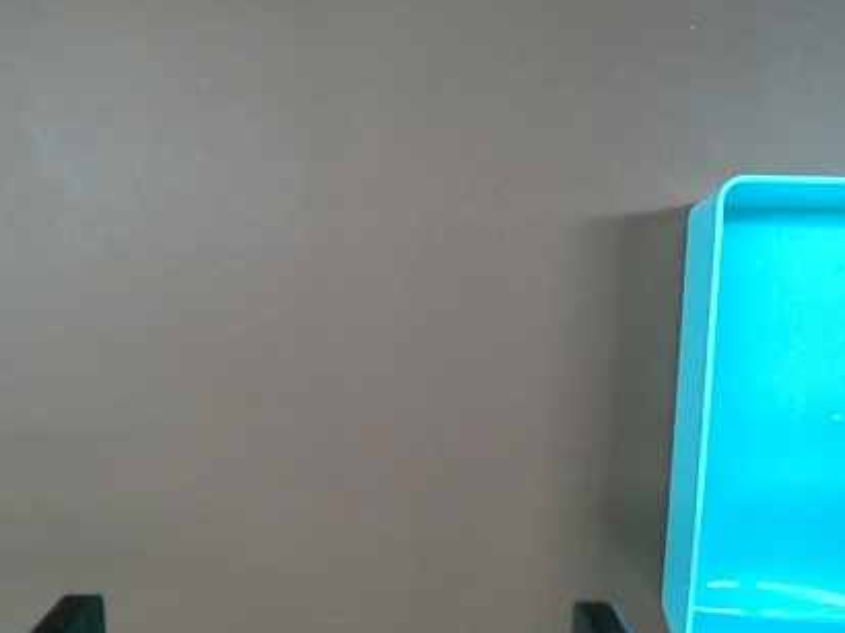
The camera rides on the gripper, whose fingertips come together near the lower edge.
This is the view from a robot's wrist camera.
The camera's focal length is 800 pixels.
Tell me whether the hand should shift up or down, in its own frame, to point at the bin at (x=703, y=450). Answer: down
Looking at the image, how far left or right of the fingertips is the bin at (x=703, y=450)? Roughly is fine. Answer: right 8 in
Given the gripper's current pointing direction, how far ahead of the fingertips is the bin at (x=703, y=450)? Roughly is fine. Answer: 12 in
